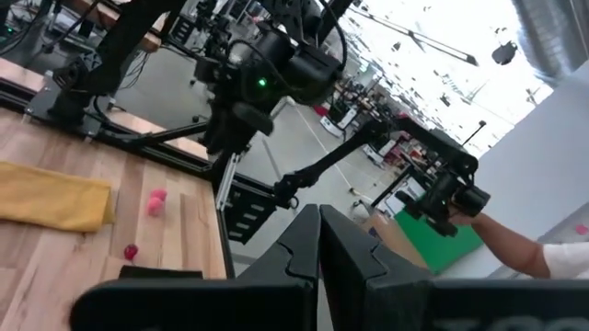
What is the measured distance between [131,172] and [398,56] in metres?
4.565

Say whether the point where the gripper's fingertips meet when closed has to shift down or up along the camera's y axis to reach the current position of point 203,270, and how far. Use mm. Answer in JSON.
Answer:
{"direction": "down", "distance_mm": 182}

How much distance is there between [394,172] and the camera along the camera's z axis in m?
5.517

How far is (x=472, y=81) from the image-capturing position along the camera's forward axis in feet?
12.618

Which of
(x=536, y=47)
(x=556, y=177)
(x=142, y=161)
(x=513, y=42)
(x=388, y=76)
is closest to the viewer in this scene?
(x=142, y=161)

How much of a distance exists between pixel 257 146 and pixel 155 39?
6.805 ft

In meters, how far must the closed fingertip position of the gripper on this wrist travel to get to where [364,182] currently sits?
5.046

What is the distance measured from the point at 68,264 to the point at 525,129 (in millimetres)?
3762

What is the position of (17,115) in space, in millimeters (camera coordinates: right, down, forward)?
(-549, -104, 583)

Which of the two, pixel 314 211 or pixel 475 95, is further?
pixel 475 95

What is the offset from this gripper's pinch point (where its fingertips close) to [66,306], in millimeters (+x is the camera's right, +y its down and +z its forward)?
(-316, 166, 284)

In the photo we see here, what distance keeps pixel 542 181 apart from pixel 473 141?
1196 mm

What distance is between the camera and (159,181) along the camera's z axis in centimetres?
70.1

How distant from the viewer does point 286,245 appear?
0.071 meters

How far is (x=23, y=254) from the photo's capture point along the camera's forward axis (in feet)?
1.335

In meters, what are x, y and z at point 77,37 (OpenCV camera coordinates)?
(-1.664, -0.999, 2.247)

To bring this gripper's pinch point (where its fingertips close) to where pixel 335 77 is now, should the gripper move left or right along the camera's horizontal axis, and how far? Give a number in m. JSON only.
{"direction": "right", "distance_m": 0.048}

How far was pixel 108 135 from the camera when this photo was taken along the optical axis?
67.7 centimetres

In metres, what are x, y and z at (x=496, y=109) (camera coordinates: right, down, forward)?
(2.506, -0.731, 3.698)

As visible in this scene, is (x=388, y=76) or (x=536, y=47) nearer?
(x=536, y=47)

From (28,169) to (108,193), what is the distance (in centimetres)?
12.2

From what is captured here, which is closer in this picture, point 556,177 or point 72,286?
point 72,286

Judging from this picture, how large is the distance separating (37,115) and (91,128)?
93mm

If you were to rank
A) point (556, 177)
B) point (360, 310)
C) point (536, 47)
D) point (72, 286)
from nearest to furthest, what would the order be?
point (360, 310)
point (72, 286)
point (556, 177)
point (536, 47)

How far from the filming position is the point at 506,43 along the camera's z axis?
361.6cm

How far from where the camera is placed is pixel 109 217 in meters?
0.533

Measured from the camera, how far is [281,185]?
3.191 feet
